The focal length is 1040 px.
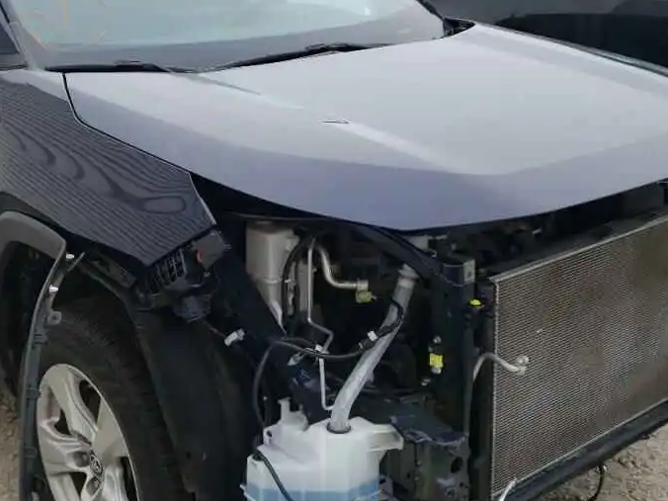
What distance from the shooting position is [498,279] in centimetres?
236

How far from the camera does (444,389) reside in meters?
2.38

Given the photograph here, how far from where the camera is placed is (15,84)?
108 inches

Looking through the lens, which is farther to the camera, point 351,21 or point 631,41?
point 631,41

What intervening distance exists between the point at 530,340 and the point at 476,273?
272mm

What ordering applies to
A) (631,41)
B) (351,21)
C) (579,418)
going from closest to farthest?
(579,418) < (351,21) < (631,41)

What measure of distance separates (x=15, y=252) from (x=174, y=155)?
0.76m

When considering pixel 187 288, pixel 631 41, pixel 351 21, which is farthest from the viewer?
pixel 631 41

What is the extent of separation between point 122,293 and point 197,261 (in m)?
0.26

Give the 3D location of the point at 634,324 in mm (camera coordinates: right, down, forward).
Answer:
(793, 196, 2854)

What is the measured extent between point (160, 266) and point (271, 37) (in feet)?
3.66

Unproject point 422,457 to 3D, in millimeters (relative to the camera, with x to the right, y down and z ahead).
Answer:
(185, 436, 2231)

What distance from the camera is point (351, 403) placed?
7.37ft

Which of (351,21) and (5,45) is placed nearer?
(5,45)

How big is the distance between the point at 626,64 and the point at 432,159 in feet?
4.06

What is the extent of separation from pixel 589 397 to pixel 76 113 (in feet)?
4.90

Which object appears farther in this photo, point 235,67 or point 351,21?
point 351,21

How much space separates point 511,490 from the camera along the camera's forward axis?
101 inches

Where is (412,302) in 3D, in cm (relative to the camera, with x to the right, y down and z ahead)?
(18, 12, 243)

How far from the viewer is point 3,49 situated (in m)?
2.82

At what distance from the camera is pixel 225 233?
2.34 meters

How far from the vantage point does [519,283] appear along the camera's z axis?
2.42m

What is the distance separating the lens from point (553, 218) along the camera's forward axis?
2.78m
